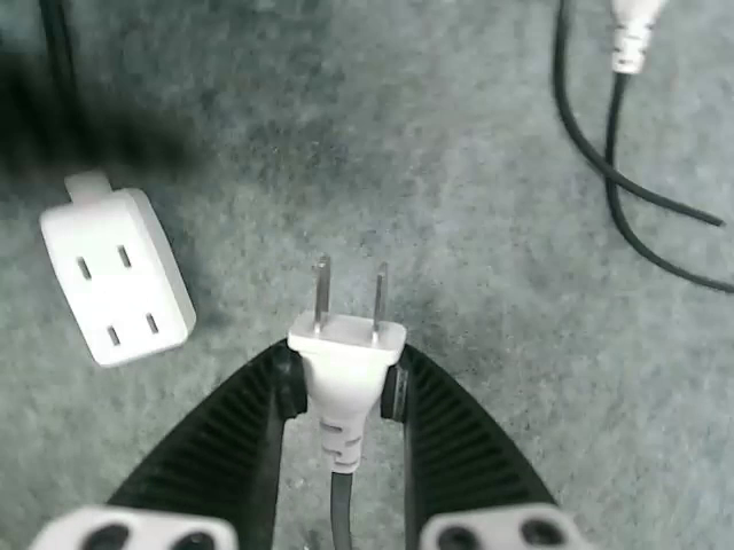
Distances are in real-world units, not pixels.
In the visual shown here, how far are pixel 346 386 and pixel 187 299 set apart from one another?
8.5 centimetres

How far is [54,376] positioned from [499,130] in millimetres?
188

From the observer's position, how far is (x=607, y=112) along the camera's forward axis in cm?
20.6

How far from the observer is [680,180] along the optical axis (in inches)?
8.69

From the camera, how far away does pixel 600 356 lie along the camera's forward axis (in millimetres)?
236

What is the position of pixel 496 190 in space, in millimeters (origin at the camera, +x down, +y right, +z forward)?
(-31, 53, 205)

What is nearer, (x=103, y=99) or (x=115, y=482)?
(x=103, y=99)

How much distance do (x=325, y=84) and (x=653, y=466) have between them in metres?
0.240

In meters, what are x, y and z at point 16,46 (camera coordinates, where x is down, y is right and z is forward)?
(-0.069, -0.107, 0.161)

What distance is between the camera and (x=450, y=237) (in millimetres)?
207

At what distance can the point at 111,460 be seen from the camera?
0.202m

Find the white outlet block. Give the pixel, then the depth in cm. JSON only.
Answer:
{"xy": [112, 276], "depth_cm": 16.7}

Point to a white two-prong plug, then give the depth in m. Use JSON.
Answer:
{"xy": [344, 344], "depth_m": 0.117}

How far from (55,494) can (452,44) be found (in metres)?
0.227

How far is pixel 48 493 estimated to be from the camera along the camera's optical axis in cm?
20.1

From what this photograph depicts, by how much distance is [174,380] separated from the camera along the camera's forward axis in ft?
0.652

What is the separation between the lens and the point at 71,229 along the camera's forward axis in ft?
0.531

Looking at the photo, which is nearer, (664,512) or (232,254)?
(232,254)
